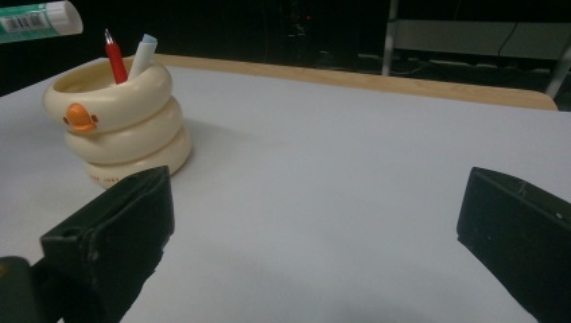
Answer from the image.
As far as I can tell, point <445, 155> is 27.8 cm from the camera.
Point <125, 229> sits 6.3 cm from the camera.
Going straight from the cup at pixel <115, 124> to the red pen at pixel <116, 58> covers 8.2 cm.
As the crow flies, point <202, 39> to point <43, 198> is 149.4 cm.
